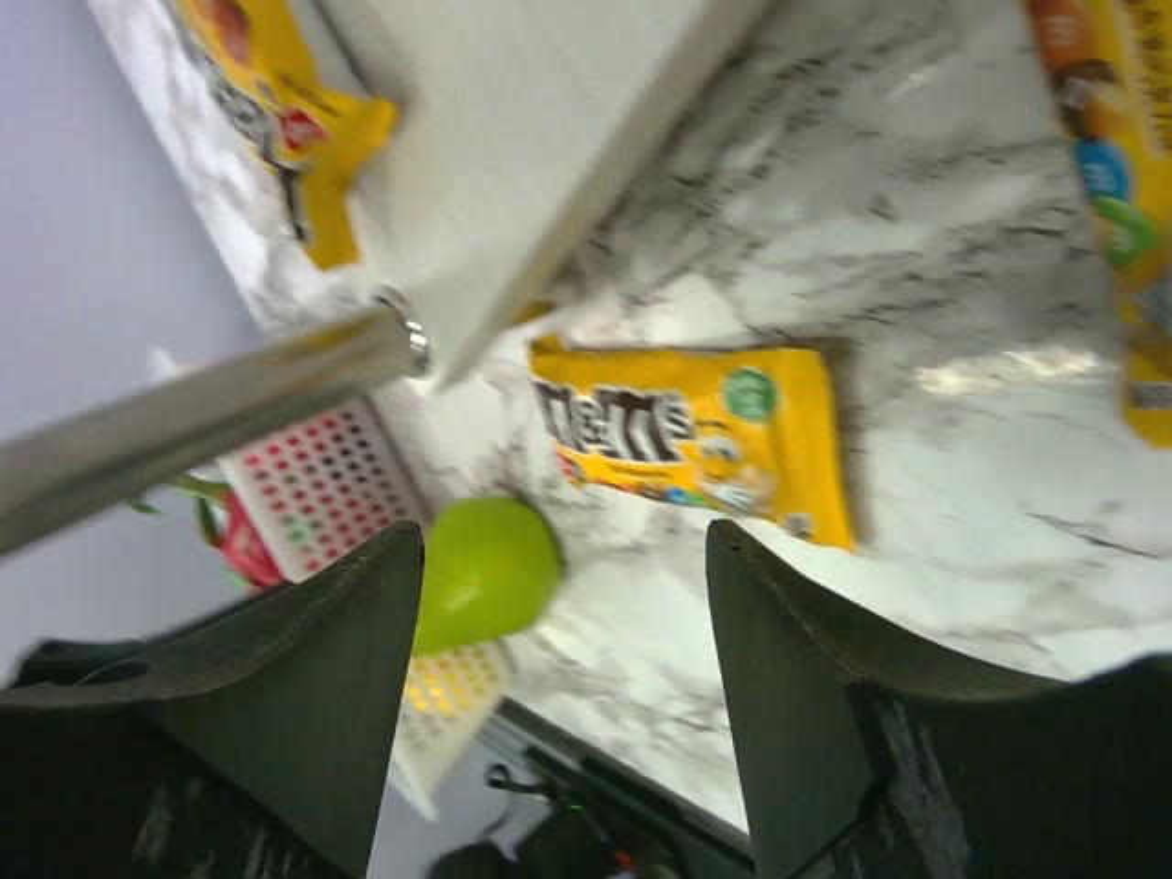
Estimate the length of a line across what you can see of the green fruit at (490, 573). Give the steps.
Actual size: about 6.9 cm
Opposite edges: (482, 639), (501, 499)
Size in pixels = sqrt((501 - 482)^2 + (639 - 499)^2) = 141 px
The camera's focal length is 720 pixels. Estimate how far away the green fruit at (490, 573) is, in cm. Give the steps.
Distance = focal length * actual size / size in pixels = 720 * 6.9 / 141 = 35.2 cm
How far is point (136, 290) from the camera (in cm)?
63.0
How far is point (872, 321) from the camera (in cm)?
17.3
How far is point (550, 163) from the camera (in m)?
0.14
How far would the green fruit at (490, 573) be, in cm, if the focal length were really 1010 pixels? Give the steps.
Distance = focal length * actual size / size in pixels = 1010 * 6.9 / 141 = 49.4 cm
